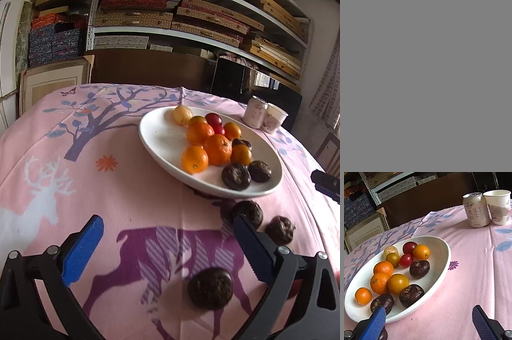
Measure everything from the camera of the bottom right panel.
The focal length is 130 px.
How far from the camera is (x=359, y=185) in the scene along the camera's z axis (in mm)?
1493

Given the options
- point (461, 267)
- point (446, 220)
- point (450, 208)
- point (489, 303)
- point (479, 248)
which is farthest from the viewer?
point (450, 208)

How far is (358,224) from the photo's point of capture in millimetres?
1297

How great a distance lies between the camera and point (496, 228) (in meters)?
0.300

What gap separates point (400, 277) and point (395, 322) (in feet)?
0.260

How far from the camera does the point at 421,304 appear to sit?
0.173 metres

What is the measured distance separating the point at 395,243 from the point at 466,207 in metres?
0.287

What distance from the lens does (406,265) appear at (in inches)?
11.58

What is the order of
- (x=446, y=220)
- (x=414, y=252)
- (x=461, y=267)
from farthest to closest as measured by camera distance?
(x=446, y=220) → (x=414, y=252) → (x=461, y=267)

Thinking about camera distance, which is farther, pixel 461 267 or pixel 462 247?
pixel 462 247

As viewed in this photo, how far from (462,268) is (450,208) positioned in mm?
400

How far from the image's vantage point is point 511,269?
185 mm

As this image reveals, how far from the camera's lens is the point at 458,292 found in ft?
0.654

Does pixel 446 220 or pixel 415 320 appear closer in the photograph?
pixel 415 320

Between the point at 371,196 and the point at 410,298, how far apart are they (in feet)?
4.521

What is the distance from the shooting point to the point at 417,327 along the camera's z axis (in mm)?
175

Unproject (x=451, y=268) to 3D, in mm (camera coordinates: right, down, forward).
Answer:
(45, 23, 252)

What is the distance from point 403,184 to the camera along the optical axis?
1098 millimetres

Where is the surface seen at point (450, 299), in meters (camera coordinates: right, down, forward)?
(0.035, 0.066, 0.195)

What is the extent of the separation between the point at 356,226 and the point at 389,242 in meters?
1.054

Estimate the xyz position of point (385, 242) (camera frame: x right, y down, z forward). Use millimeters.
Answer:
(-181, -63, 542)

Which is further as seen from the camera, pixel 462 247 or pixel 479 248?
pixel 462 247

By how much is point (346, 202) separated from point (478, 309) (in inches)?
66.94
